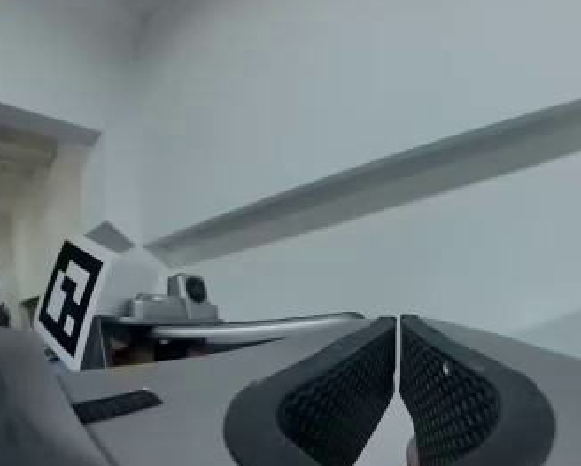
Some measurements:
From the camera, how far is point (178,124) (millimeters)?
Roughly 1232 millimeters.
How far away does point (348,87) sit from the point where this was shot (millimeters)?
Roughly 778 millimeters.
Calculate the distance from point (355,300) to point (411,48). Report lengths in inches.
Roughly 35.5 inches.
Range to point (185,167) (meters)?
Roughly 1.197 meters.
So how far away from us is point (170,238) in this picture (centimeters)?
Roughly 131.8 centimeters.
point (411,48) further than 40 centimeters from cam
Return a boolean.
True
